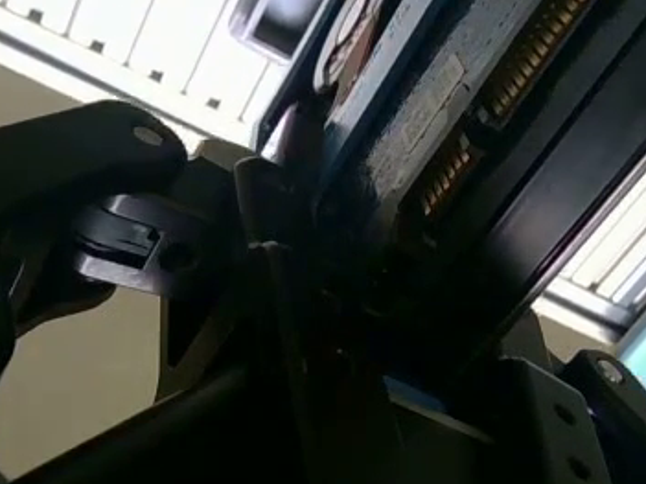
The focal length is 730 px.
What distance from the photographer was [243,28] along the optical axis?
1.450 feet

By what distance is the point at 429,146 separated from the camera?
10.1 cm

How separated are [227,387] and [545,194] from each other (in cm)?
4.7

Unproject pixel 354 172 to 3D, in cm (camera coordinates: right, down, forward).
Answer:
(0.5, -1.2, 12.0)

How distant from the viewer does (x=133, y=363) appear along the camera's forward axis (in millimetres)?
1603

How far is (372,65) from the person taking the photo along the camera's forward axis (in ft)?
0.417

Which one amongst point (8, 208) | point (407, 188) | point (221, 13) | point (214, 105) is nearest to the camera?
point (8, 208)

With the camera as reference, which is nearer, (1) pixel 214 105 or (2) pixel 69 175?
(2) pixel 69 175

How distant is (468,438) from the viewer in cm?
9.2

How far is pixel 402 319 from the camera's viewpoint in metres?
0.104

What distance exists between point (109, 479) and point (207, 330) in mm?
36

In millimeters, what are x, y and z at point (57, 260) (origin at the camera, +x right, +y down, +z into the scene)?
(-35, 2, 97)

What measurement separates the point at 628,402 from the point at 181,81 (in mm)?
405

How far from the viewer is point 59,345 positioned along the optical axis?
5.210 ft

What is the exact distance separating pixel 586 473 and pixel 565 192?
0.034m

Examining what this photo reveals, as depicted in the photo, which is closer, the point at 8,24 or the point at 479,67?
the point at 479,67

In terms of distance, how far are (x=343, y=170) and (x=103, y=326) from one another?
4.977 ft

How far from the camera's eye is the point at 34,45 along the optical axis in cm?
45.7

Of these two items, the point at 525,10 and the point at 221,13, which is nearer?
the point at 525,10

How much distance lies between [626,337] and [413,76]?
1.649ft

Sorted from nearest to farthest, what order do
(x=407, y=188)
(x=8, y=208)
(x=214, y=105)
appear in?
(x=8, y=208), (x=407, y=188), (x=214, y=105)

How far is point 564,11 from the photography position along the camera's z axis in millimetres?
87

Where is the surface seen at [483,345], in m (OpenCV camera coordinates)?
(0.023, 0.014, 0.102)
